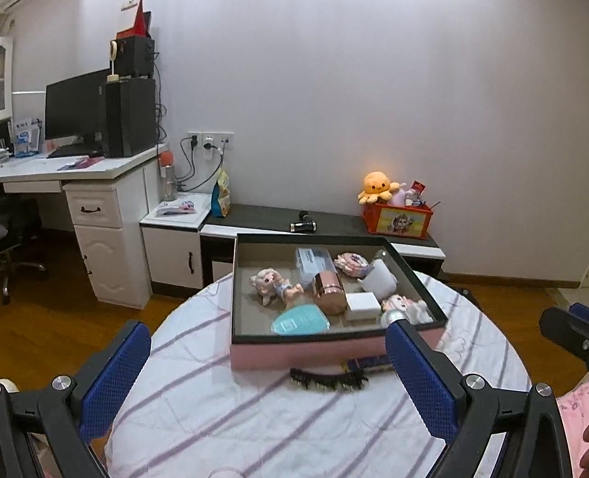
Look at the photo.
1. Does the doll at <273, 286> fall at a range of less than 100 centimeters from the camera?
Yes
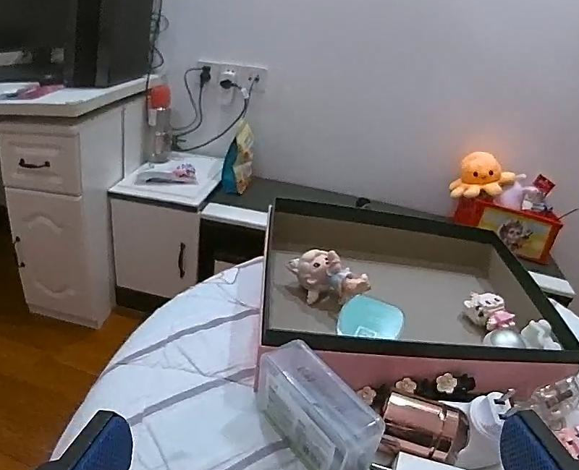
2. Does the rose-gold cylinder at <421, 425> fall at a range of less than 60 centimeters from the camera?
Yes
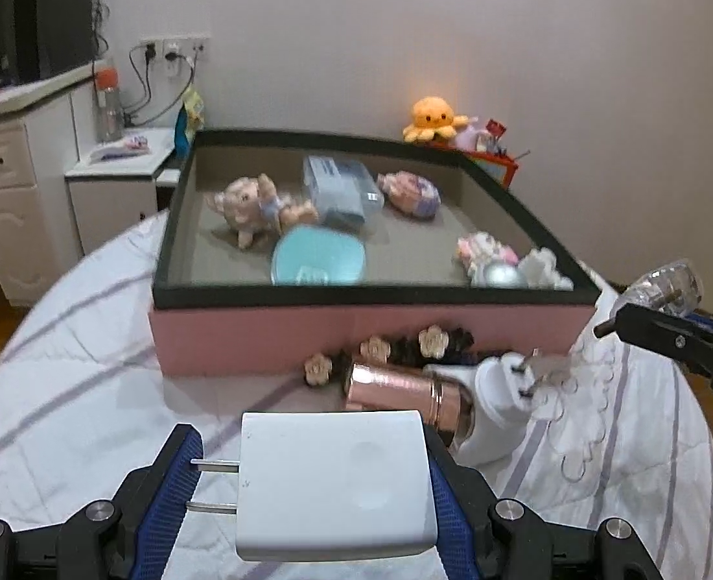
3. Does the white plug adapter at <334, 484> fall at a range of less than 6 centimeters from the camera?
No
